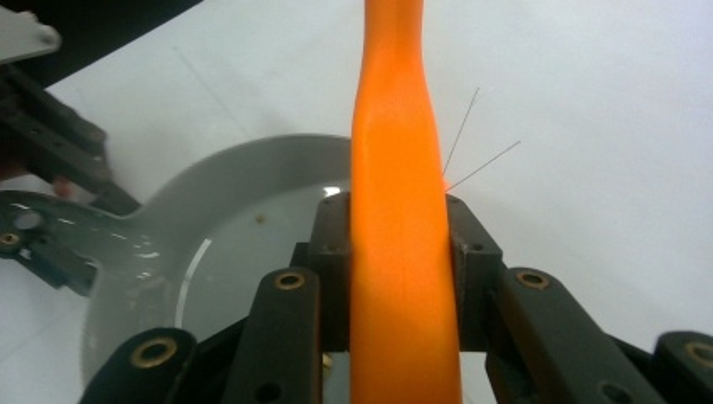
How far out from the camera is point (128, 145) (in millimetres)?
280

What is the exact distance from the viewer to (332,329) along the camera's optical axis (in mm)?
80

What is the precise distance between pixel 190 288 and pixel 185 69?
20.3cm

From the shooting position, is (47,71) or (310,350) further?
(47,71)

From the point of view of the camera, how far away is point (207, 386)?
0.06 m

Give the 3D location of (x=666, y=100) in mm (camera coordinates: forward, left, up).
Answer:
(209, -180, 59)

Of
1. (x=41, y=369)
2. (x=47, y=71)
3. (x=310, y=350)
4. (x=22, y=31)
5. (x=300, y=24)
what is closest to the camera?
(x=310, y=350)

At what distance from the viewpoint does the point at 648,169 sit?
19.0 centimetres

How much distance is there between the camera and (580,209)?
18.6cm

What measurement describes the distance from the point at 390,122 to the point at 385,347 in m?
0.06

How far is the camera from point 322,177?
22.4cm

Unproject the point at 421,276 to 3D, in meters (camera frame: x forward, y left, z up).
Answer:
(0.080, -0.015, -0.016)

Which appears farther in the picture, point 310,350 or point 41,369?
point 41,369

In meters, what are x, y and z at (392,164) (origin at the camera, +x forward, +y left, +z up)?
(0.091, -0.009, 0.010)

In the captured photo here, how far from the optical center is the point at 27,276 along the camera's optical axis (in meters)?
0.23

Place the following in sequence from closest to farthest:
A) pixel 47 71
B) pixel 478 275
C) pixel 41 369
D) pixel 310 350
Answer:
1. pixel 310 350
2. pixel 478 275
3. pixel 41 369
4. pixel 47 71

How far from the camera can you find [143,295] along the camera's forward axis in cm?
19.0

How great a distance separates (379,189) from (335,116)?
176 mm

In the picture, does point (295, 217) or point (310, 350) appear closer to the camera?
point (310, 350)

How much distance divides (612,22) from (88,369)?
36.3cm

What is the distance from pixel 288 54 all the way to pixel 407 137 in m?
0.24

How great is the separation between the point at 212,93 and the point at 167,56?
0.08 m

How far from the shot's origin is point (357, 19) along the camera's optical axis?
0.30m
